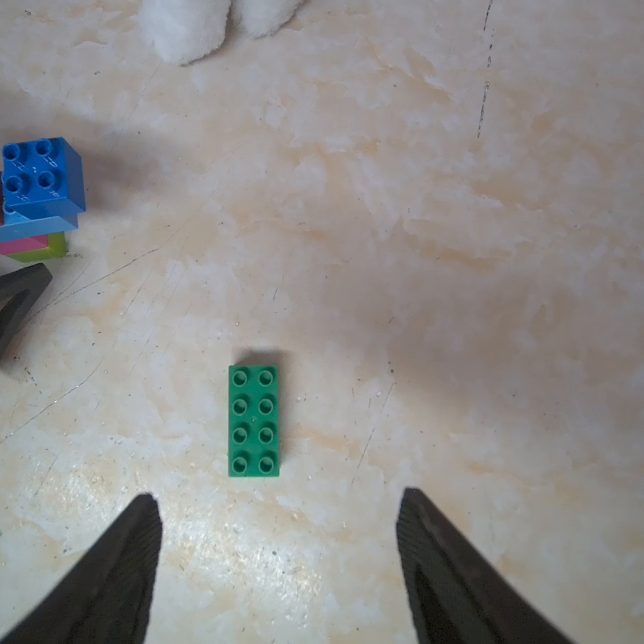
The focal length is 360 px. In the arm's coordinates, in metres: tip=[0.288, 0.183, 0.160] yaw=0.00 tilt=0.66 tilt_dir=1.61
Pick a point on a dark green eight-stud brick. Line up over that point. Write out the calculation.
Dark green eight-stud brick: pixel (253, 422)
Spot straight below the gripper: (280, 447)
Offset right in the picture ≈ -0.017 m
Offset up in the picture ≈ 0.015 m
Picture right, in the arm's axes = (cos(yaw), sin(yaw)) = (cos(0.00), sin(0.00)) = (1.000, 0.000)
Picture up, in the arm's axes = (-sin(yaw), cos(yaw)) = (0.000, 1.000)
Move = offset right × picture right + offset up × picture up = -0.017 × (1.000, 0.000) + 0.015 × (0.000, 1.000) = (-0.017, 0.015) m
Target = tip + move = (0.288, 0.183) + (-0.017, 0.015) = (0.271, 0.198) m
Length of the move = √((-0.017)² + 0.015²) = 0.023 m
Lined up to begin with (within 0.02 m)? 0.023 ≥ 0.02, so no
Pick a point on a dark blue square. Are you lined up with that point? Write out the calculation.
Dark blue square: pixel (43, 176)
Spot straight below the gripper: (280, 447)
Offset right in the picture ≈ -0.122 m
Offset up in the picture ≈ 0.133 m
Picture right, in the arm's axes = (cos(yaw), sin(yaw)) = (cos(0.00), sin(0.00)) = (1.000, 0.000)
Picture up, in the arm's axes = (-sin(yaw), cos(yaw)) = (0.000, 1.000)
Move = offset right × picture right + offset up × picture up = -0.122 × (1.000, 0.000) + 0.133 × (0.000, 1.000) = (-0.122, 0.133) m
Target = tip + move = (0.288, 0.183) + (-0.122, 0.133) = (0.166, 0.316) m
Length of the move = √((-0.122)² + 0.133²) = 0.180 m
Lined up (within 0.02 m)? 0.180 ≥ 0.02, so no
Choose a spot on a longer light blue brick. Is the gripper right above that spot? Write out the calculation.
Longer light blue brick: pixel (17, 227)
Spot straight below the gripper: (280, 447)
Offset right in the picture ≈ -0.150 m
Offset up in the picture ≈ 0.117 m
Picture right, in the arm's axes = (cos(yaw), sin(yaw)) = (cos(0.00), sin(0.00)) = (1.000, 0.000)
Picture up, in the arm's axes = (-sin(yaw), cos(yaw)) = (0.000, 1.000)
Move = offset right × picture right + offset up × picture up = -0.150 × (1.000, 0.000) + 0.117 × (0.000, 1.000) = (-0.150, 0.117) m
Target = tip + move = (0.288, 0.183) + (-0.150, 0.117) = (0.138, 0.300) m
Length of the move = √((-0.150)² + 0.117²) = 0.190 m
Lined up (within 0.02 m)? 0.190 ≥ 0.02, so no
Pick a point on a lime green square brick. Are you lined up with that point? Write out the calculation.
Lime green square brick: pixel (53, 248)
Spot straight below the gripper: (280, 447)
Offset right in the picture ≈ -0.155 m
Offset up in the picture ≈ 0.121 m
Picture right, in the arm's axes = (cos(yaw), sin(yaw)) = (cos(0.00), sin(0.00)) = (1.000, 0.000)
Picture up, in the arm's axes = (-sin(yaw), cos(yaw)) = (0.000, 1.000)
Move = offset right × picture right + offset up × picture up = -0.155 × (1.000, 0.000) + 0.121 × (0.000, 1.000) = (-0.155, 0.121) m
Target = tip + move = (0.288, 0.183) + (-0.155, 0.121) = (0.133, 0.304) m
Length of the move = √((-0.155)² + 0.121²) = 0.197 m
Lined up (within 0.02 m)? 0.197 ≥ 0.02, so no
